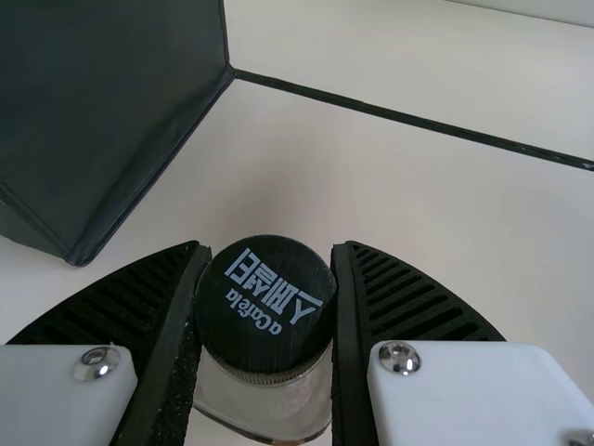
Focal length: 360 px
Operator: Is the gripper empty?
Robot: No, it is holding a bottle.
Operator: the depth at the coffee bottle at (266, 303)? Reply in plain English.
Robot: About 9.6 cm.
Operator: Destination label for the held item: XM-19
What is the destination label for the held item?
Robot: XM-19
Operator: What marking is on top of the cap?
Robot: White lettering
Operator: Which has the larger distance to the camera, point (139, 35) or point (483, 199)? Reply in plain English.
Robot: The more distant is point (483, 199).
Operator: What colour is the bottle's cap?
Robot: Black
